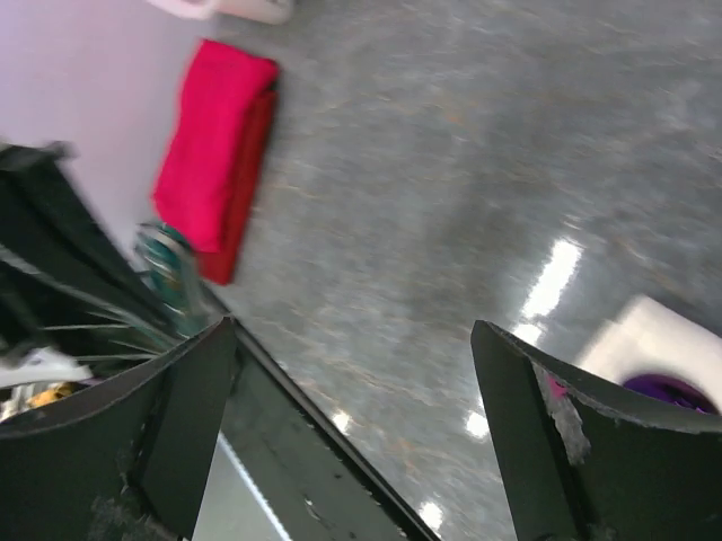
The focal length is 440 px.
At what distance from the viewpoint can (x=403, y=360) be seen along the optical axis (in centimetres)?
37.4

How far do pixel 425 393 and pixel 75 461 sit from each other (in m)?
0.313

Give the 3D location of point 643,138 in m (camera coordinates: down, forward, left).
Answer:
(-0.080, 0.263, -0.171)

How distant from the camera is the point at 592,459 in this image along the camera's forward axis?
75 millimetres

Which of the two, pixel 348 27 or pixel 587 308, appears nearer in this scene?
pixel 587 308

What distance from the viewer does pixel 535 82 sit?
311 millimetres

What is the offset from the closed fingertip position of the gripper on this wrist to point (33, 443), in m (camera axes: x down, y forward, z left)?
(0.002, -0.091, 0.041)

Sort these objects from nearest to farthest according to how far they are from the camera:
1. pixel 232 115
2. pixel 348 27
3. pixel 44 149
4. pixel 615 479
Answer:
1. pixel 615 479
2. pixel 44 149
3. pixel 348 27
4. pixel 232 115

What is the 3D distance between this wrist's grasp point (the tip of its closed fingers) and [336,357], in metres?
0.286

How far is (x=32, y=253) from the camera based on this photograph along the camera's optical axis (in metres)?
0.196

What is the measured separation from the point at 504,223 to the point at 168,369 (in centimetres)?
27.0

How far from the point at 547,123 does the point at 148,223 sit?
2.330 ft

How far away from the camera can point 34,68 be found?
59.5 centimetres

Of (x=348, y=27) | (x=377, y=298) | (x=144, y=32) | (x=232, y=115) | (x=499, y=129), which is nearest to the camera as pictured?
(x=499, y=129)

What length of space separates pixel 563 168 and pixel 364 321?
0.681 feet

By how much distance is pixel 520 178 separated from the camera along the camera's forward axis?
0.314 m

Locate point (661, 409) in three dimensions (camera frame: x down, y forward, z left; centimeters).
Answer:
(2.4, 7.7, -5.3)

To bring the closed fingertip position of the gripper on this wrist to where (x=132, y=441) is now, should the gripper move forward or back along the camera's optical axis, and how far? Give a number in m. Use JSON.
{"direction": "back", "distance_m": 0.067}

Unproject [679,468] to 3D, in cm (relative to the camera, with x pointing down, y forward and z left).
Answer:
(2.5, 5.5, -4.1)

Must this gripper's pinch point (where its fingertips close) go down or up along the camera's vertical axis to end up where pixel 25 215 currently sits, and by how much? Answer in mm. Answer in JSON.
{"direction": "up", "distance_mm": 46}

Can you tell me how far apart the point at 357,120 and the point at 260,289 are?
0.224 meters

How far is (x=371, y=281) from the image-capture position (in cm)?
40.4

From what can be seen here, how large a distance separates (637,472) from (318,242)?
15.97 inches

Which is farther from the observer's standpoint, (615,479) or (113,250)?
(113,250)

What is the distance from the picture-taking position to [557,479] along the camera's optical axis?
0.291ft

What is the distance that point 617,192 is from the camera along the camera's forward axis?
27.0 cm

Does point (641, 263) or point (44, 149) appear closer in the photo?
point (44, 149)
